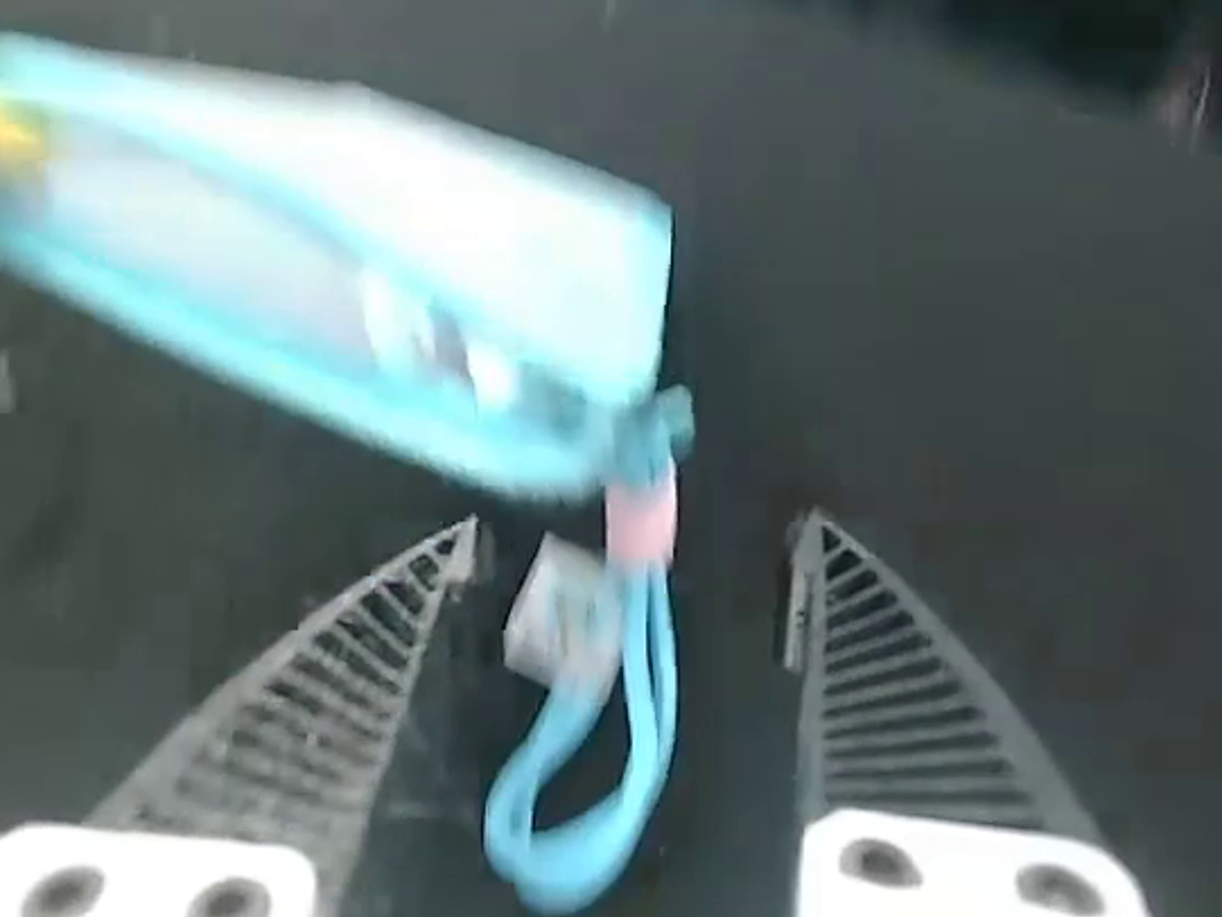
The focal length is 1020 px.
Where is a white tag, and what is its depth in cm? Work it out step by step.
Position in the image: (565, 624)
Opposite edges: (546, 685), (597, 559)
Span in pixels = √((597 - 546)² + (685 - 559)²) = 136 px
Physical span ≈ 3.4 cm
Depth = focal length × physical span / span in pixels = 1020 × 3.4 / 136 = 25.5 cm
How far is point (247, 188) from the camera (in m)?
0.18
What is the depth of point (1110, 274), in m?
0.34
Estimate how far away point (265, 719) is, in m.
0.10
